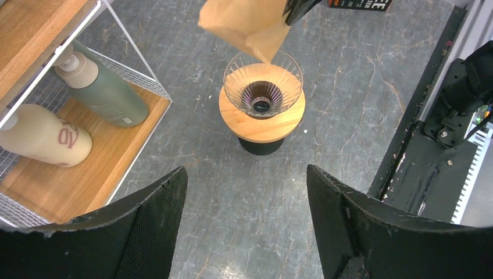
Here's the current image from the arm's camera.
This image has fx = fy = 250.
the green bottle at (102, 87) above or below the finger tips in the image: Above.
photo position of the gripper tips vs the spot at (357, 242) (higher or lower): Higher.
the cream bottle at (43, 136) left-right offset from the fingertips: Left by 0.30 m.
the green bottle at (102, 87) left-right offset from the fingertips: Left by 0.22 m.
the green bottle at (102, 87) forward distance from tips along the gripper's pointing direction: 0.21 m.
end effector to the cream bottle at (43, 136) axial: 0.16 m.
